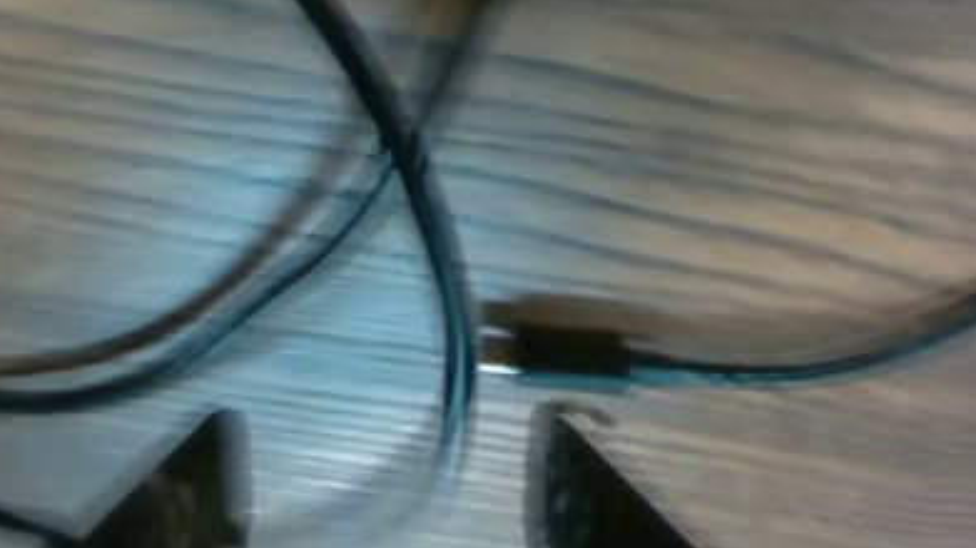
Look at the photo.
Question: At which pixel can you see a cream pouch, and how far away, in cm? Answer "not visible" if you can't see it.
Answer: not visible

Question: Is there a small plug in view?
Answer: Yes.

